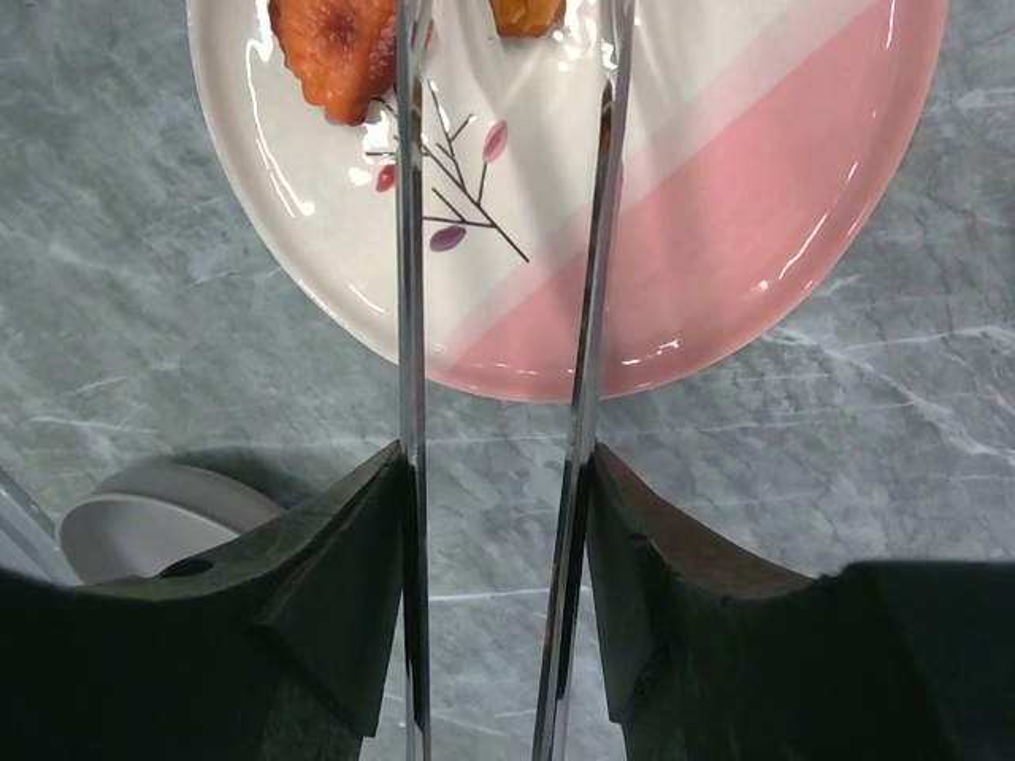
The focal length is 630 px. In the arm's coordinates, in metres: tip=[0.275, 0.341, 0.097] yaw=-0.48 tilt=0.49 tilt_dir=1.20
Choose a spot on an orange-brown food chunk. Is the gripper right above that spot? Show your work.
Orange-brown food chunk: at (337, 43)
Where the gripper would land: (519, 348)
Error right in the picture ≈ -0.048 m
Error up in the picture ≈ 0.094 m
Picture right, in the arm's axes = (cos(yaw), sin(yaw)) = (cos(-0.48), sin(-0.48)) = (0.887, -0.462)
Picture up, in the arm's axes = (-sin(yaw), cos(yaw)) = (0.462, 0.887)
Move = error right × picture right + error up × picture up = -0.048 × (0.887, -0.462) + 0.094 × (0.462, 0.887) = (0.001, 0.106) m
New position = tip + move = (0.275, 0.341) + (0.001, 0.106) = (0.276, 0.447) m
Length of the move = √(0.001² + 0.106²) = 0.106 m
Lined up (within 0.02 m)? 0.106 ≥ 0.02, so no
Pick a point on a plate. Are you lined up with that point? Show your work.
Plate: at (777, 110)
Where the gripper would land: (519, 348)
Error right in the picture ≈ 0.077 m
Error up in the picture ≈ 0.076 m
Picture right, in the arm's axes = (cos(yaw), sin(yaw)) = (cos(-0.48), sin(-0.48)) = (0.887, -0.462)
Picture up, in the arm's axes = (-sin(yaw), cos(yaw)) = (0.462, 0.887)
Move = error right × picture right + error up × picture up = 0.077 × (0.887, -0.462) + 0.076 × (0.462, 0.887) = (0.103, 0.032) m
New position = tip + move = (0.275, 0.341) + (0.103, 0.032) = (0.378, 0.373) m
Length of the move = √(0.103² + 0.032²) = 0.108 m
Lined up (within 0.02 m)? 0.108 ≥ 0.02, so no
